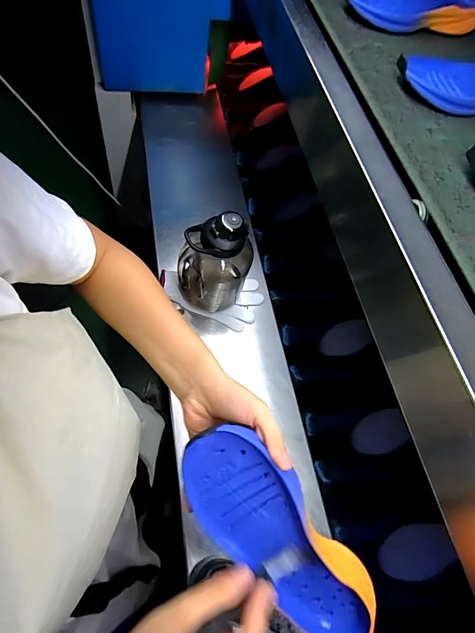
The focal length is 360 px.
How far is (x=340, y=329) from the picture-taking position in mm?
811

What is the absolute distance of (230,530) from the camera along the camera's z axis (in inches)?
13.48

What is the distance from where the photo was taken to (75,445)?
27.2 centimetres

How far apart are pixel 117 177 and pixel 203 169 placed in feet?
1.39

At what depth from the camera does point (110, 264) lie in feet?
1.19

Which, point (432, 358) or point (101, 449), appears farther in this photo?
point (432, 358)

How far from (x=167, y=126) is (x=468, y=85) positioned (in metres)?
0.72

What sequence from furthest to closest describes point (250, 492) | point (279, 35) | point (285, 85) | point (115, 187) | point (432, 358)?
point (115, 187)
point (285, 85)
point (432, 358)
point (279, 35)
point (250, 492)

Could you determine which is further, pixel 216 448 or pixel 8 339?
pixel 216 448

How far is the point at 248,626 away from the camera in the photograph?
0.871ft

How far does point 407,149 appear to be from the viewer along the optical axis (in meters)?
0.45

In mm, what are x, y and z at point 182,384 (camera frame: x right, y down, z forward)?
(-53, 64, 345)

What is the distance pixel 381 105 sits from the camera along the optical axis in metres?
0.49

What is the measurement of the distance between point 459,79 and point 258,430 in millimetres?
584

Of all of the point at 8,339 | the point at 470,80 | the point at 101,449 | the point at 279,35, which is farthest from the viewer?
the point at 279,35

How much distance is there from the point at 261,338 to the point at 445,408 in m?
0.35

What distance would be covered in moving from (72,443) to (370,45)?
0.69 m

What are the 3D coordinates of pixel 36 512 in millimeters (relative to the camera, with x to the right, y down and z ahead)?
(-130, 126, 236)

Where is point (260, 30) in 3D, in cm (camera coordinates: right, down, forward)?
(4.3, -56.1, 68.4)

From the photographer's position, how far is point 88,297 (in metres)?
0.38

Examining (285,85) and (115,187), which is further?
(115,187)

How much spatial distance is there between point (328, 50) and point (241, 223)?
27.8cm

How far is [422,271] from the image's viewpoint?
0.35 m
